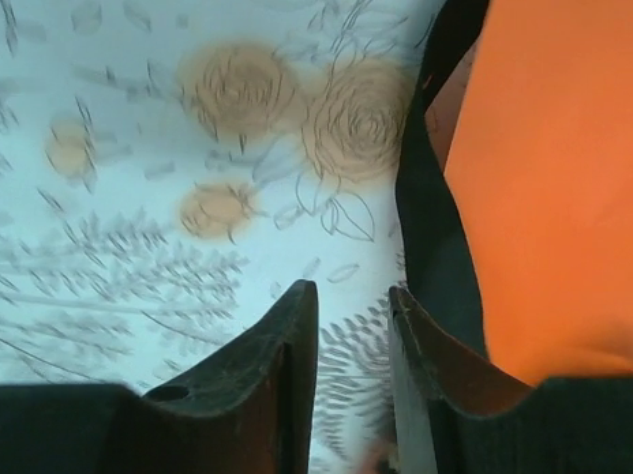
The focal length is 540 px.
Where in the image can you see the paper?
(611,160)

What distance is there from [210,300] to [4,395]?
156mm

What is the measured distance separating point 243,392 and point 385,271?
0.141 m

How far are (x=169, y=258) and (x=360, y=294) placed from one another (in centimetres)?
7.5

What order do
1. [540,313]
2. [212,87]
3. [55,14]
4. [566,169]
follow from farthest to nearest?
[540,313] → [566,169] → [212,87] → [55,14]

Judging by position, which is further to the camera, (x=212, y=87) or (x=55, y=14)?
(x=212, y=87)

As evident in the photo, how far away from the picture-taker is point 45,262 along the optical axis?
164 mm

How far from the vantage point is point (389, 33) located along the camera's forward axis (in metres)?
0.166

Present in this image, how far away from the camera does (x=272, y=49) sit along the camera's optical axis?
0.515 feet

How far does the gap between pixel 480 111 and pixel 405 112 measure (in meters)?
0.030

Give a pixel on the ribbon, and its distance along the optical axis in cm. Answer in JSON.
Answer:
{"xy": [441, 219], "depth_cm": 18.5}

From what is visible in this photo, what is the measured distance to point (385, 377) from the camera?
238 millimetres

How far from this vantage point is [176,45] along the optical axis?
0.486 ft

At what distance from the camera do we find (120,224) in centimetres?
16.6

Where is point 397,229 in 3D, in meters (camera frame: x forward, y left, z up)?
(0.203, -0.031, 0.003)

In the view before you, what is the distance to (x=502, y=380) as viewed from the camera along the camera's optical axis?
0.079 m

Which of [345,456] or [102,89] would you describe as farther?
[345,456]

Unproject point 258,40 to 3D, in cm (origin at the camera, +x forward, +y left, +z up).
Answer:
(15.4, 1.7, 5.7)

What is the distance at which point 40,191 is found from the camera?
15.4 cm
